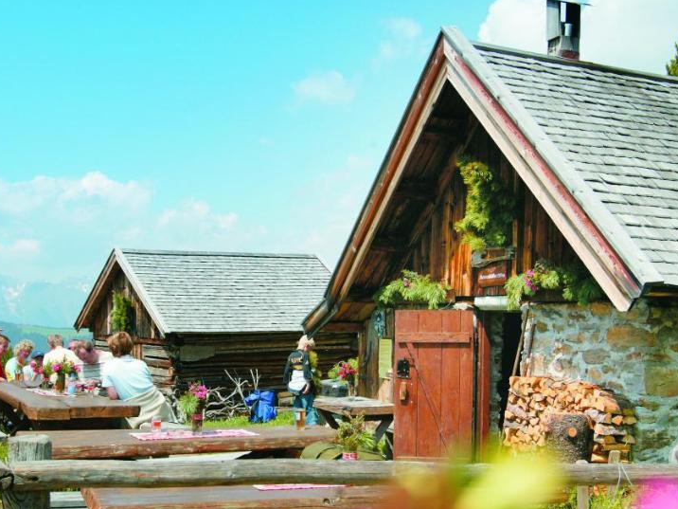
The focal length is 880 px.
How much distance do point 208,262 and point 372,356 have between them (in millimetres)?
13063

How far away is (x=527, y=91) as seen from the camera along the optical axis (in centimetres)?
1032

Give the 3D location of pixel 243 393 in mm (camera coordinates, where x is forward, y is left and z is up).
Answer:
(21506, 2357, -3445)

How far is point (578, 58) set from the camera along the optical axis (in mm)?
13089

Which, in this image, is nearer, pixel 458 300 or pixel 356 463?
pixel 356 463

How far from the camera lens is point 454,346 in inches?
424

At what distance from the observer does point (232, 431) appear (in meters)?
7.20

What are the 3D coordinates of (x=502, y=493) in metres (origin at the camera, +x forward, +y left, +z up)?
(0.64, -0.12, -0.17)

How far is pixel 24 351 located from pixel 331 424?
4.98m

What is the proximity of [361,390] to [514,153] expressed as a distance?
566cm

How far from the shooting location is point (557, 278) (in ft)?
30.6

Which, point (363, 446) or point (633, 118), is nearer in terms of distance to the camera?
point (363, 446)

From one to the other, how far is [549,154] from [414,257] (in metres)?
4.12

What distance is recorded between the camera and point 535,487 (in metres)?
0.67

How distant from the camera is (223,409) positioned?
20983 mm

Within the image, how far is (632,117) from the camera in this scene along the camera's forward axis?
427 inches

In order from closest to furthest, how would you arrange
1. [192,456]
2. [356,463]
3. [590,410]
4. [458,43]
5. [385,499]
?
1. [385,499]
2. [356,463]
3. [192,456]
4. [590,410]
5. [458,43]

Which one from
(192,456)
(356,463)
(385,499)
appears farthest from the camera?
(192,456)

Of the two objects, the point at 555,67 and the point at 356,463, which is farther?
the point at 555,67

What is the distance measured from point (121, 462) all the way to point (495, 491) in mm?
3287

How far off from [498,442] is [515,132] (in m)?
8.89

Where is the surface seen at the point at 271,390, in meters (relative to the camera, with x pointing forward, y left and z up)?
(21.70, 1.69, -3.40)

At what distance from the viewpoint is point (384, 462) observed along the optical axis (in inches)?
163
